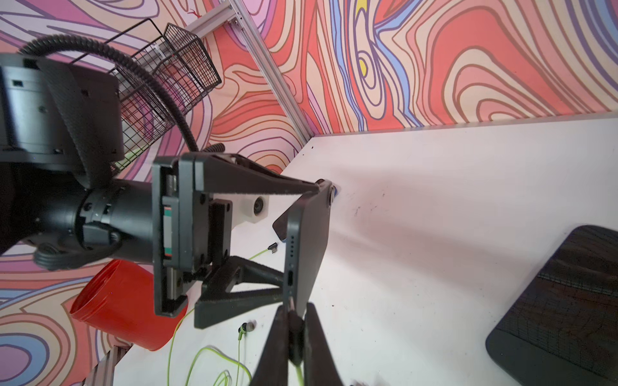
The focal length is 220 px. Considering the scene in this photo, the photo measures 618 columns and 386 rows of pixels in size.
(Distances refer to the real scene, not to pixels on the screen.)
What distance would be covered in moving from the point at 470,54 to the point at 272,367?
1.507 ft

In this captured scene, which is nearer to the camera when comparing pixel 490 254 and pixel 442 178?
pixel 490 254

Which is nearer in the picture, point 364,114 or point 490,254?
point 490,254

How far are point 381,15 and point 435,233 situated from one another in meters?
0.36

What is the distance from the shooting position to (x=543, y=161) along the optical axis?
0.27 meters

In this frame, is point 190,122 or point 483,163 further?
point 190,122

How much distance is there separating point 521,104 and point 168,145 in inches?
26.85

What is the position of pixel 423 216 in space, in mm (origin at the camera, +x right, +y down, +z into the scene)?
(175, 32, 303)

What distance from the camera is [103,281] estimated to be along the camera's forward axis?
386 mm

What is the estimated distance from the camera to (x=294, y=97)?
0.68m

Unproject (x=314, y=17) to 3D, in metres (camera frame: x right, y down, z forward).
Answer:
(0.035, -0.351, 0.464)

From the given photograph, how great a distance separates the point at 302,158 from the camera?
0.63m

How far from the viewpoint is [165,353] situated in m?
0.40

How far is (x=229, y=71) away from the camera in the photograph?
1.911 ft

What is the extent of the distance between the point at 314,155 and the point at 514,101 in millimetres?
397

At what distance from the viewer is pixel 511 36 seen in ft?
0.97

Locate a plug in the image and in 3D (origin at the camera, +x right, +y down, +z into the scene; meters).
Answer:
[295, 334], at (-0.001, 0.046, 0.075)

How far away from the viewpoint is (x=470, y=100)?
0.37 m
